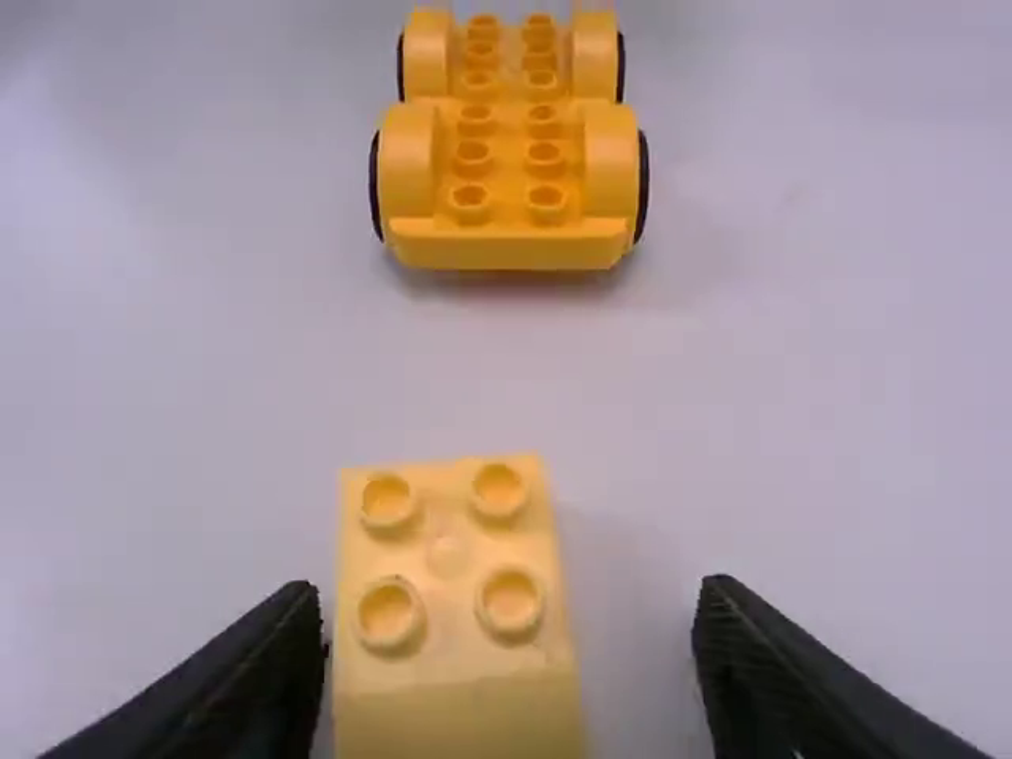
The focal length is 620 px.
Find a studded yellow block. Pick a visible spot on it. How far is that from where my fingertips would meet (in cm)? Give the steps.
Where the fingertips would meet: pixel (512, 614), depth ≈ 9.5 cm
Studded yellow block: pixel (454, 657), depth ≈ 8.0 cm
Ahead = object depth − fingertip depth = 8.0 − 9.5 = -1.5 cm
Right of the fingertips ≈ -0.8 cm
Down from the fingertips ≈ 0.0 cm
Total distance = √(ahead² + right² + down²) = √((-1.5)² + (-0.8)² + 0.0²) = 1.7 cm
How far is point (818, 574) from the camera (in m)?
0.108
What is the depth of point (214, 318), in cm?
14.4
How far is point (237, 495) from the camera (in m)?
0.118
